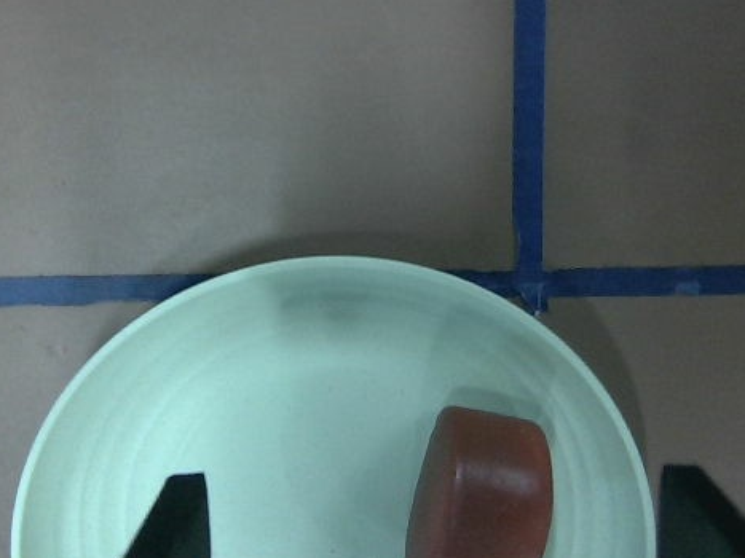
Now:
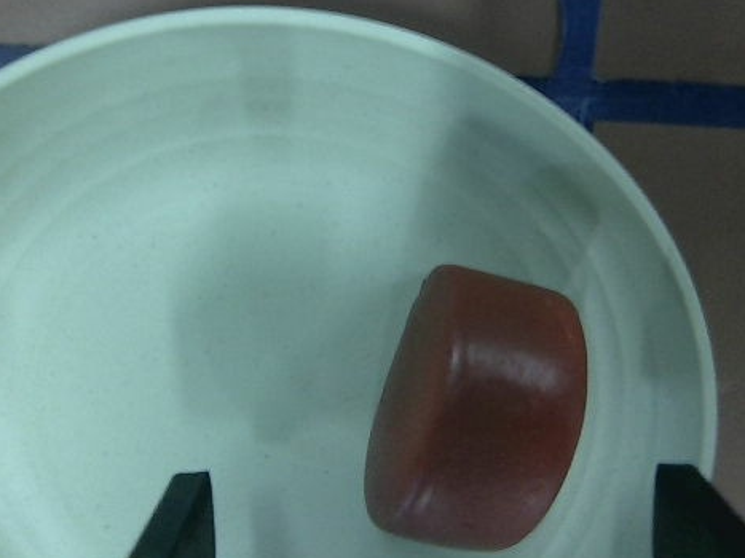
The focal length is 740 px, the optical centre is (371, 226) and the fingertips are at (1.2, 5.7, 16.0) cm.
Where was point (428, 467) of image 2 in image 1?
[446, 553]
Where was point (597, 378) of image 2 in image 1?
[569, 481]
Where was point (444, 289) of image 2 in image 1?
[449, 425]
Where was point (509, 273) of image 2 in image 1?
[496, 409]
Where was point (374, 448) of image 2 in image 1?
[409, 541]
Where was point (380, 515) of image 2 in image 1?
out of view
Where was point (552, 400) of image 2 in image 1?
[527, 501]
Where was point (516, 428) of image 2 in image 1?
[504, 521]
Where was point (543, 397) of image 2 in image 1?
[520, 499]
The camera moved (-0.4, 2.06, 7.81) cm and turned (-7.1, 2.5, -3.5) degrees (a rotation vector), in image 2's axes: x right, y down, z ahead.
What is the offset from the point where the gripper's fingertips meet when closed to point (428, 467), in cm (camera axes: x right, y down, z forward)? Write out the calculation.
Match in image 1: (446, 553)
Lens distortion: small
Without the rotation = (446, 553) rotated by (7.1, -2.5, 3.5) degrees = (394, 451)
Shift in x = 394 - 428 = -34 px
Pixels from centre = 394 - 371 = 23 px
Depth = (focal length × move right - pixels from centre × move ahead) / shift = (740 × (-0.4) - 23 × 7.81) / (-34) = (-296 - 179.63) / (-34) = -475.63 / (-34) = 14.0 cm
Right of the camera = (x - centre x) × depth / focal length = (428 - 371) × 14.0 / 740 = 1.1 cm
Down from the camera = (y - centre y) × depth / focal length = (467 - 226) × 14.0 / 740 = 4.6 cm
Offset = (right, down, depth) - fingertips = (1.1, 4.6, 14.0) - (1.2, 5.7, 16.0) = (-0.1, -1.1, -2.0) cm
Would the fingertips close on that exact spot? maybe
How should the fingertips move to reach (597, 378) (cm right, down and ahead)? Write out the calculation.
Match in image 1: (569, 481)
Lens distortion: small
Without the rotation = (569, 481) rotated by (7.1, -2.5, 3.5) degrees = (516, 390)
Shift in x = 516 - 597 = -81 px
Pixels from centre = 516 - 371 = 145 px
Depth = (focal length × move right - pixels from centre × move ahead) / shift = (740 × (-0.4) - 145 × 7.81) / (-81) = (-296 - 1132.45) / (-81) = -1428.45 / (-81) = 17.6 cm
Right of the camera = (x - centre x) × depth / focal length = (597 - 371) × 17.6 / 740 = 5.4 cm
Down from the camera = (y - centre y) × depth / focal length = (378 - 226) × 17.6 / 740 = 3.6 cm
Offset = (right, down, depth) - fingertips = (5.4, 3.6, 17.6) - (1.2, 5.7, 16.0) = (4.2, -2.1, 1.6) cm
Would the fingertips close on that exact spot? no
